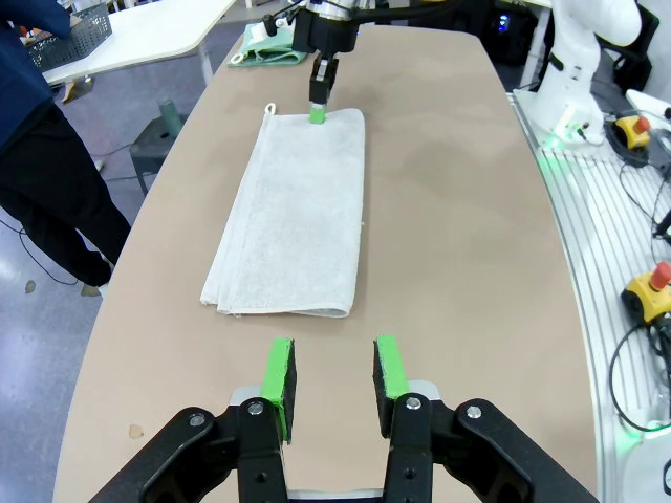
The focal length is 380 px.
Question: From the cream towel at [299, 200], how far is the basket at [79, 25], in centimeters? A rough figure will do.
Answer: It's about 113 centimeters.

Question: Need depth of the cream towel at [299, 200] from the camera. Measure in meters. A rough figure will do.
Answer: Approximately 0.50 meters.

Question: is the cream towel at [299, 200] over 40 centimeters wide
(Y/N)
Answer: N

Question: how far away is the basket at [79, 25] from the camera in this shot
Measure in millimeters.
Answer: That's 886 millimeters.

